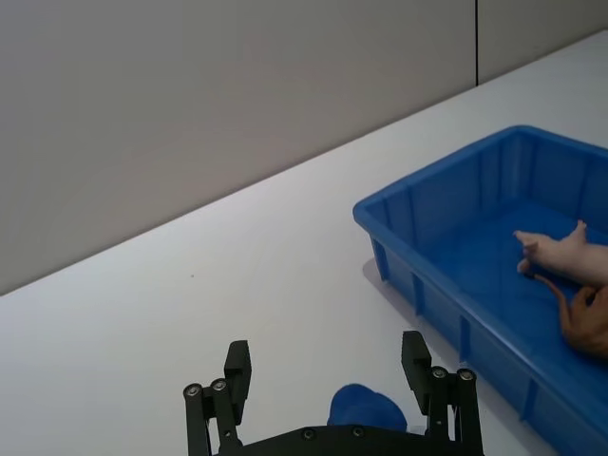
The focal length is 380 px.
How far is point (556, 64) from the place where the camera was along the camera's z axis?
1.937 ft

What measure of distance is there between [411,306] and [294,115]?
0.311 m

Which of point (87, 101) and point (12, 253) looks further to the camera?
point (12, 253)

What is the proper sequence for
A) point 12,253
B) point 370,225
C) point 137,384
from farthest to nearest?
1. point 12,253
2. point 137,384
3. point 370,225

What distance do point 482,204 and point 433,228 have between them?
0.185ft

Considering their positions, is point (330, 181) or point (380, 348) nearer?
point (380, 348)

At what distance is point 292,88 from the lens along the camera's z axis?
48.0 centimetres

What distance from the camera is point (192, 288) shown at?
0.358 meters

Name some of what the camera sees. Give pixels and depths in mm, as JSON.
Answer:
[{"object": "round blue plush", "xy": [367, 409], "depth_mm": 195}]

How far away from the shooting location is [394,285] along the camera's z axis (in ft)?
0.984

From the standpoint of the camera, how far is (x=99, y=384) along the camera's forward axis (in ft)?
0.945

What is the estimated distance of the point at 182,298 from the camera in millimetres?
349

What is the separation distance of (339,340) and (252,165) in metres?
0.298

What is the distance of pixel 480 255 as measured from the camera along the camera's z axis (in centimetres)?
30.1

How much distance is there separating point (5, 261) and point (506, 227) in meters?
0.532

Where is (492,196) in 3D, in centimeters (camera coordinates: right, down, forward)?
(16.8, -2.3, 33.4)

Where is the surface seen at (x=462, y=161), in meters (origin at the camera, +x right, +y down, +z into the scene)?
(0.127, -0.049, 0.303)

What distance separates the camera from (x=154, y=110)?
1.393 ft
